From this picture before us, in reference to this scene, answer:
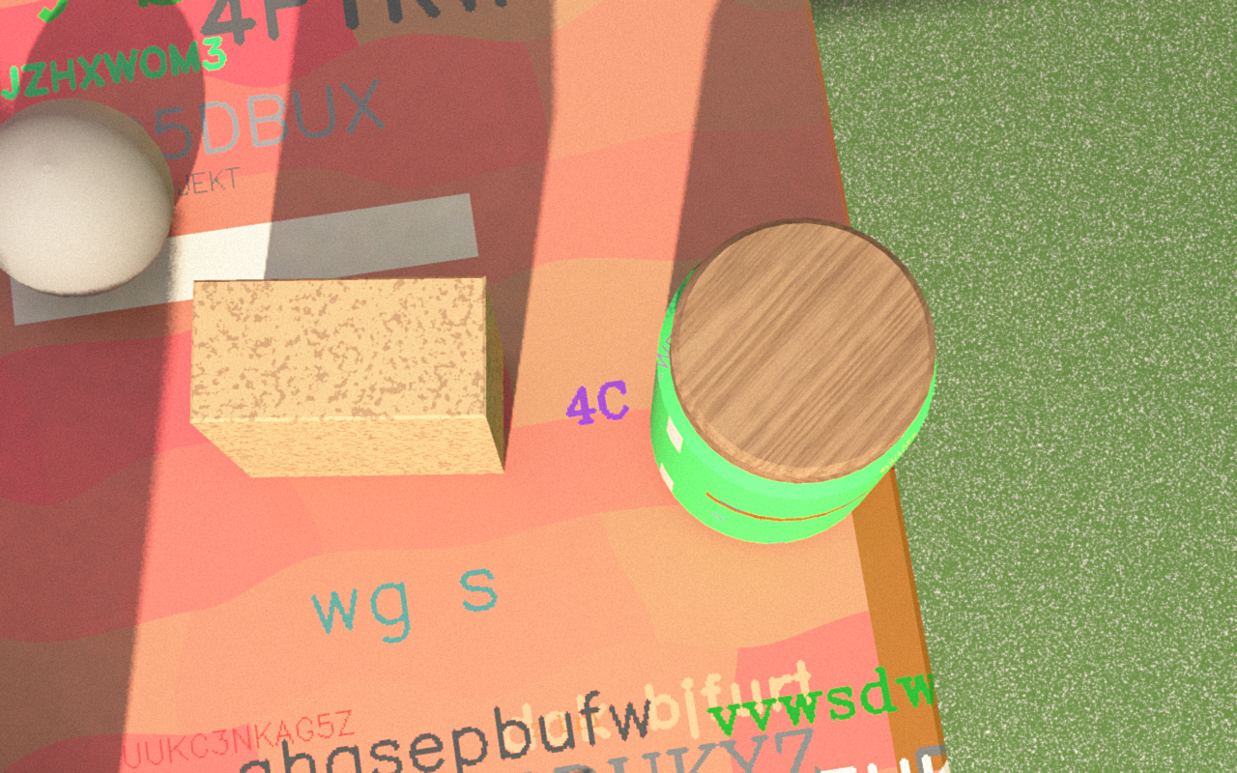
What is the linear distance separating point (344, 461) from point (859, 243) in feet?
0.546

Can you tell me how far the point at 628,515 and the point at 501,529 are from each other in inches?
1.47

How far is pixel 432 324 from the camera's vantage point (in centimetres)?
53.0

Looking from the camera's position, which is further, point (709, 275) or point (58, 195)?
point (58, 195)

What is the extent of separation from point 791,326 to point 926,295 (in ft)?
3.037

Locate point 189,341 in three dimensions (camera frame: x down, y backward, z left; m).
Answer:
(-0.013, -0.625, 0.127)

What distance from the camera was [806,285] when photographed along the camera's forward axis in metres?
0.507

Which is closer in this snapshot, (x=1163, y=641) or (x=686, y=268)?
(x=686, y=268)

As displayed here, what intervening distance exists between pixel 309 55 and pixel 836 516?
0.215 m

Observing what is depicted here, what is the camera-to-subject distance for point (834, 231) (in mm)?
510

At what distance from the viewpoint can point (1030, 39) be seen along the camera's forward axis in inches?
57.08

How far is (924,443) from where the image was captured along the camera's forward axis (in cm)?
139.6

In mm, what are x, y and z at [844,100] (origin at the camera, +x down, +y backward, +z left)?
(-195, -1441, -154)

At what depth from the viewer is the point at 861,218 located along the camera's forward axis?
142.5 cm

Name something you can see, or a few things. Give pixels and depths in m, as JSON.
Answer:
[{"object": "box", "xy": [349, 375], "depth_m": 0.527}, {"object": "ball", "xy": [80, 198], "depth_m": 0.577}]

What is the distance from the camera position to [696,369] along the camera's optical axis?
50.3cm

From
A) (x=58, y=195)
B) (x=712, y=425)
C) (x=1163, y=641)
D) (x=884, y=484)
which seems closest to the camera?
(x=712, y=425)

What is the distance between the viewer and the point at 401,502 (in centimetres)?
61.6
